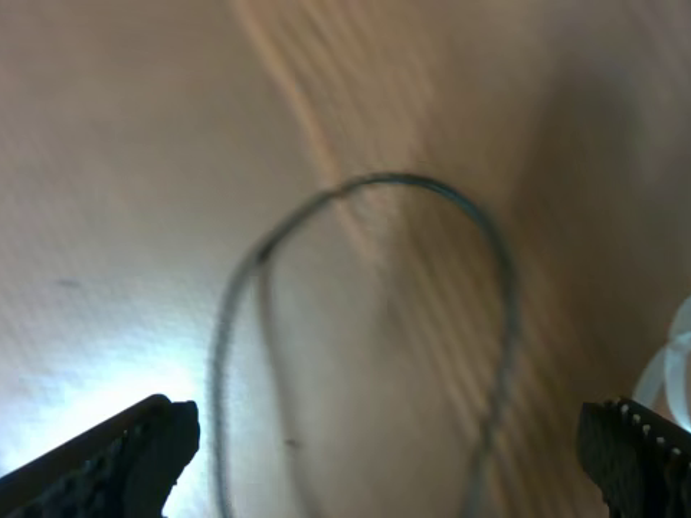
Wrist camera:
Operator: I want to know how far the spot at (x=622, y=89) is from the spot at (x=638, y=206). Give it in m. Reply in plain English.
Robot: approx 0.066 meters
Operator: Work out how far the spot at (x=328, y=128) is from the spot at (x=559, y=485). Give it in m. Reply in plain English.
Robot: I get 0.223 meters.
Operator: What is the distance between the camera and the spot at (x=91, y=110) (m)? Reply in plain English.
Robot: Looks like 0.234 meters.
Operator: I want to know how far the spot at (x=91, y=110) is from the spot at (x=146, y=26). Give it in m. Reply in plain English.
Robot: The distance is about 0.048 meters.
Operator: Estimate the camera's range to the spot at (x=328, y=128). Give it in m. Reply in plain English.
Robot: It's roughly 0.238 meters from the lens.
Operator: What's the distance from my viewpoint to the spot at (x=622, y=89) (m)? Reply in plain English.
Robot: Close to 0.245 meters.
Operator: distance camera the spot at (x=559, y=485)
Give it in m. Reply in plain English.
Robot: 0.238 meters.
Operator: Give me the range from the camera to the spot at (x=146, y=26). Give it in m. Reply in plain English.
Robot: I'd estimate 0.236 meters.
